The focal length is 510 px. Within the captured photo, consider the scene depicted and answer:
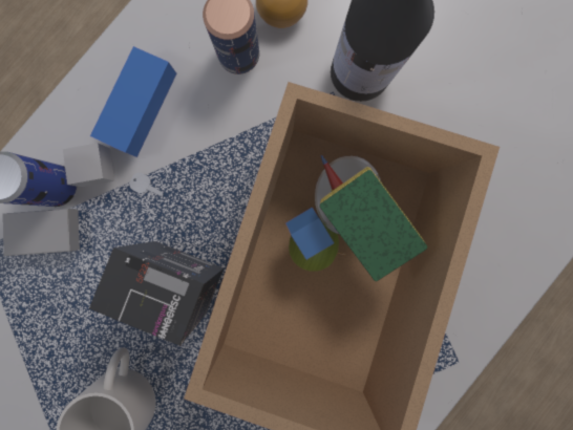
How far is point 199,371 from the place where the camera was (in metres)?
0.462

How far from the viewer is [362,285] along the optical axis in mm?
631

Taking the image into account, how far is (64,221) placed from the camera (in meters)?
0.600

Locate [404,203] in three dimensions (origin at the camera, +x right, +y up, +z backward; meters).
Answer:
(0.144, 0.014, -0.632)

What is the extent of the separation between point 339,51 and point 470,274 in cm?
31.1

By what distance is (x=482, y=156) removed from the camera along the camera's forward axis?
1.529ft

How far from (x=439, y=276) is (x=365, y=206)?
0.092 m

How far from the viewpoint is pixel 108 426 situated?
626 mm

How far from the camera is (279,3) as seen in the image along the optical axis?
581 mm

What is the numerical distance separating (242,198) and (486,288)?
1.028 ft

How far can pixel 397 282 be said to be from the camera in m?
0.626

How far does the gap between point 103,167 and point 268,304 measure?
258 millimetres

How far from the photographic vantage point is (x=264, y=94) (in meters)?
0.636

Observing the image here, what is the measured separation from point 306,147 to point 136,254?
25.3 cm

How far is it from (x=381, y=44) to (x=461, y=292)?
33.3 cm

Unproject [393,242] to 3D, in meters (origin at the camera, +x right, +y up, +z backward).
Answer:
(0.101, -0.026, -0.497)

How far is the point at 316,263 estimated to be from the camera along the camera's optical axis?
57.7 centimetres

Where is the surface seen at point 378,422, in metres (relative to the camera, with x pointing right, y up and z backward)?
(0.091, -0.206, -0.533)
